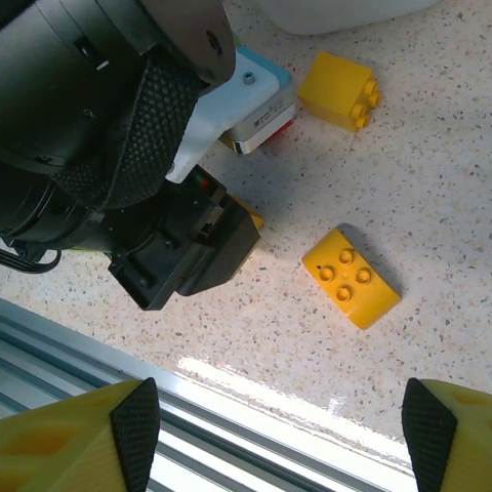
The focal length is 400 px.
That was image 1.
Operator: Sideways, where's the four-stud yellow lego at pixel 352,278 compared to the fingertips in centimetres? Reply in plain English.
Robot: Looks like 4.5 centimetres right.
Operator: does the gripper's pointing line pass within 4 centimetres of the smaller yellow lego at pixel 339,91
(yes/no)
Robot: no
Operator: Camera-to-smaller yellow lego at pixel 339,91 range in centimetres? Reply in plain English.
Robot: 24.8 centimetres from the camera.
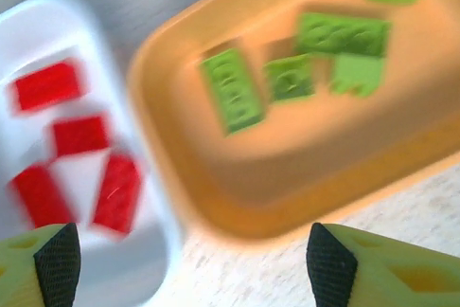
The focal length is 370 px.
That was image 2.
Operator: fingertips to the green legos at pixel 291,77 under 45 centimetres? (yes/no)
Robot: yes
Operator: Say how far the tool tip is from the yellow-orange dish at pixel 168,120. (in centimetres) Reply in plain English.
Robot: roughly 20.4 centimetres
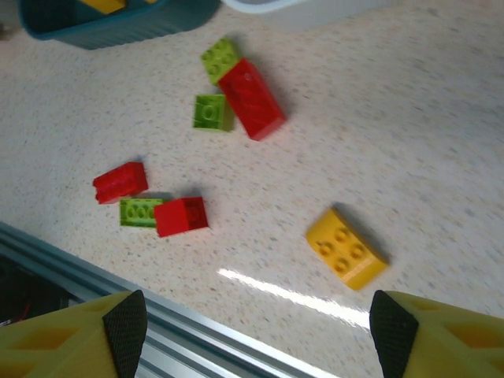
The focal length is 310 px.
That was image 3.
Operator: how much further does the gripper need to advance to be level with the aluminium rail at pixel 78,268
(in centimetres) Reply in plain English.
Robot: That'd be 25.0 centimetres.
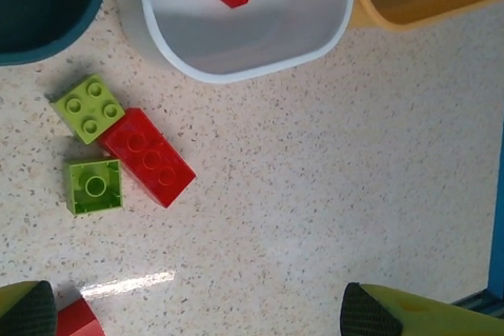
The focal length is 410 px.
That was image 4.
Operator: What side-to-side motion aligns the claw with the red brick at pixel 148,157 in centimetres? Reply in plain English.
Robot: From here, 3.3 centimetres left.
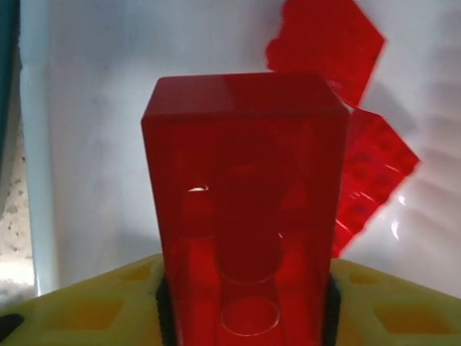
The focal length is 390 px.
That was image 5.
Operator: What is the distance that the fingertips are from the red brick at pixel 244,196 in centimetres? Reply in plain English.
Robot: approx 3.3 centimetres
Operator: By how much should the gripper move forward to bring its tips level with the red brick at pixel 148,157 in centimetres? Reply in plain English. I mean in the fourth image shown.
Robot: 17.0 centimetres from the fingertips.
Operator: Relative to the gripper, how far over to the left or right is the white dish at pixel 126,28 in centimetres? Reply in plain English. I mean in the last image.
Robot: Probably 4.5 centimetres left.
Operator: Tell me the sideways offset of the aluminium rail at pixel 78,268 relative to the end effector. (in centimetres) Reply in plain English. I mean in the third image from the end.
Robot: Around 23.5 centimetres left.
